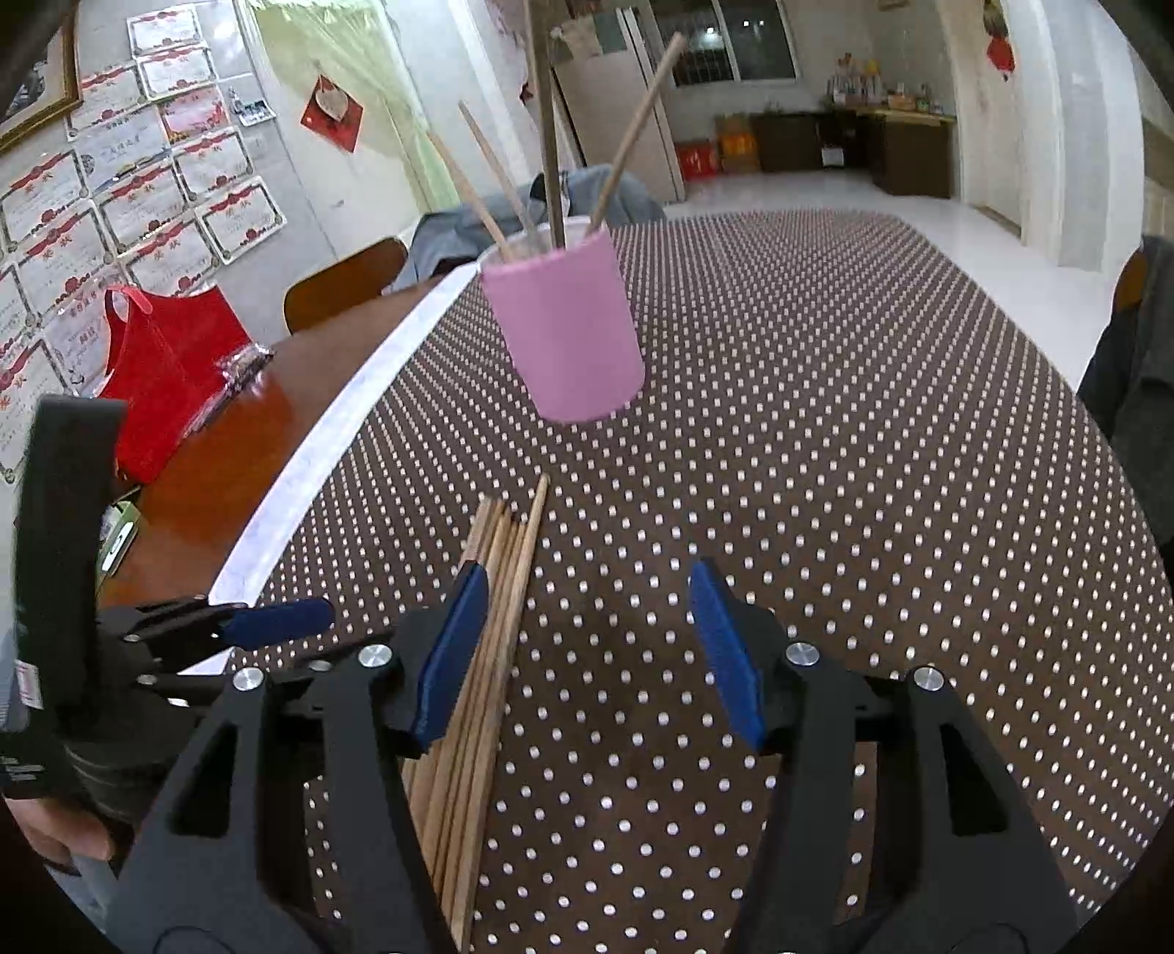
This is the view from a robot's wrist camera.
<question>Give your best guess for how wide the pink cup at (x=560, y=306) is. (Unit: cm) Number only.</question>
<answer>7.6</answer>
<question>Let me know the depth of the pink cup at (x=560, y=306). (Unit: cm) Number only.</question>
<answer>23.5</answer>
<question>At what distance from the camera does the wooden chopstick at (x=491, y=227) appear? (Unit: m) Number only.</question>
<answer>0.252</answer>
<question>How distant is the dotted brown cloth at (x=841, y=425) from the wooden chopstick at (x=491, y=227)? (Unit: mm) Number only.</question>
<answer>238</answer>
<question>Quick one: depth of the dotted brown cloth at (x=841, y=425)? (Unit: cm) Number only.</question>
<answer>22.3</answer>
